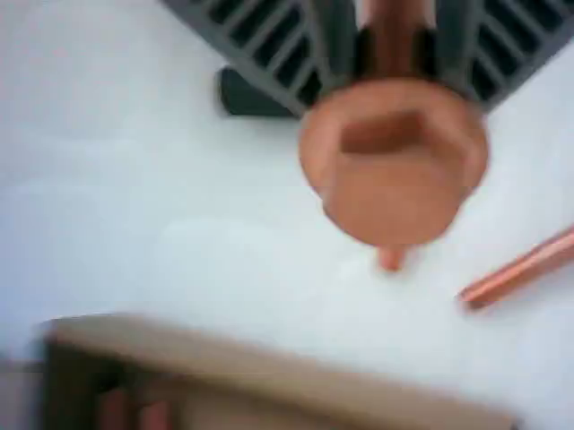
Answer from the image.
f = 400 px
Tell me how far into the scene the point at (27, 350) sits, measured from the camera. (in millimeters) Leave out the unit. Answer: 253
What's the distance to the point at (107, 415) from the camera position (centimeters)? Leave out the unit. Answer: 25.3
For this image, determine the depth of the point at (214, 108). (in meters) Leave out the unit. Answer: 0.299
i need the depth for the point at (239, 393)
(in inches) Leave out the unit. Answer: 10.7
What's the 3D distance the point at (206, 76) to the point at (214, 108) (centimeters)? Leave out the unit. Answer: 2.4
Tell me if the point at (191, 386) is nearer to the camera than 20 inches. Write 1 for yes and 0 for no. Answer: 1
